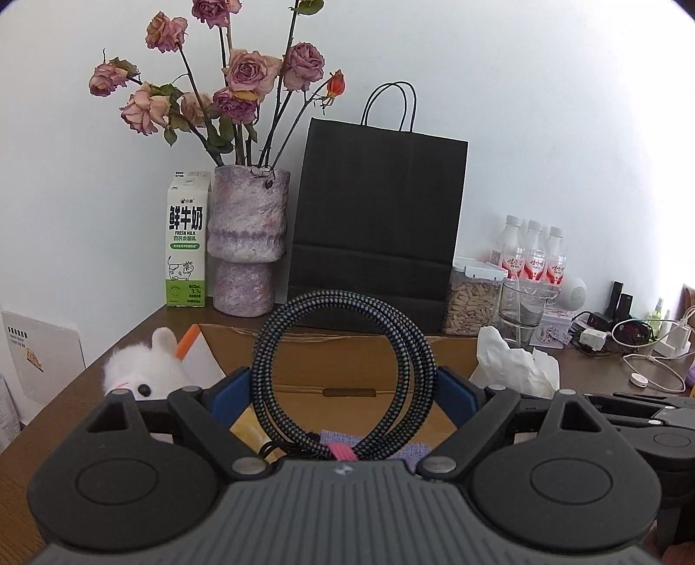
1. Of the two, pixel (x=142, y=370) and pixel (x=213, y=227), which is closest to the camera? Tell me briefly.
pixel (x=142, y=370)
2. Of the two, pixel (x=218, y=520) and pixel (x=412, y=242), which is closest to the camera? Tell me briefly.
pixel (x=218, y=520)
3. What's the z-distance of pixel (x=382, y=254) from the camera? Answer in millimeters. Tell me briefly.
Estimated at 499 mm.
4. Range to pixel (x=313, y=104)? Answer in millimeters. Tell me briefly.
It's about 517 mm away.
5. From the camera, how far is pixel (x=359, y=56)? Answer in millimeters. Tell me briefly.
It's 501 mm away.
